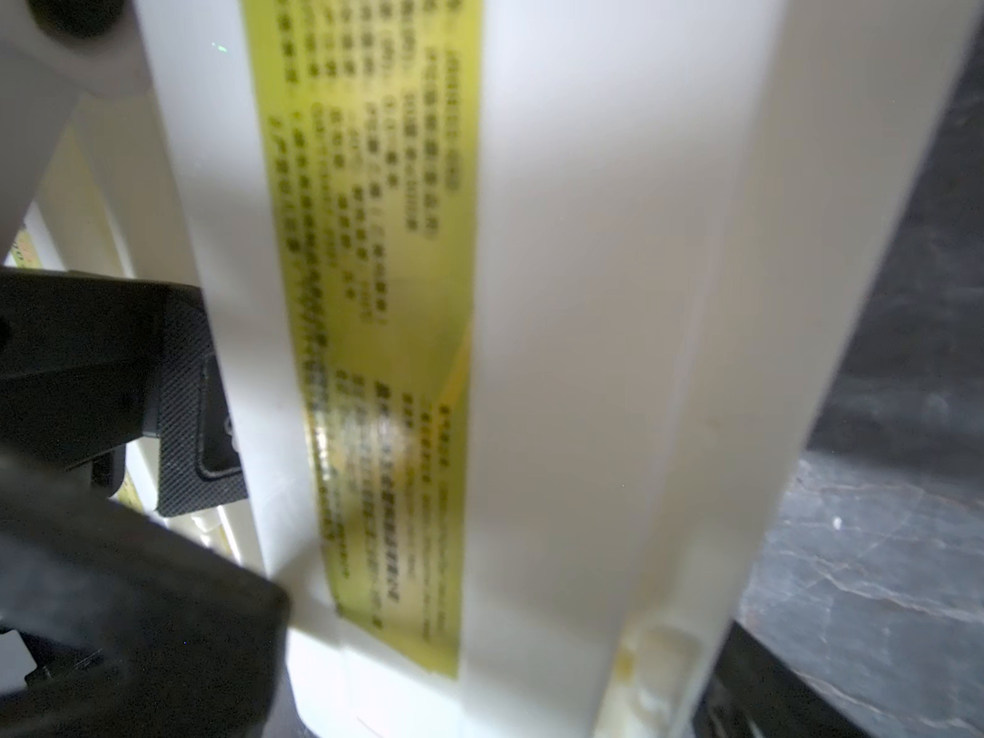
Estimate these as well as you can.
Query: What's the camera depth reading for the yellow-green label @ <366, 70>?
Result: 4.8 cm.
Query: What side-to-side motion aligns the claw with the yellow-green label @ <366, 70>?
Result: Left 1.5 cm.
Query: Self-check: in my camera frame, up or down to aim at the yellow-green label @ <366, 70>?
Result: Up.
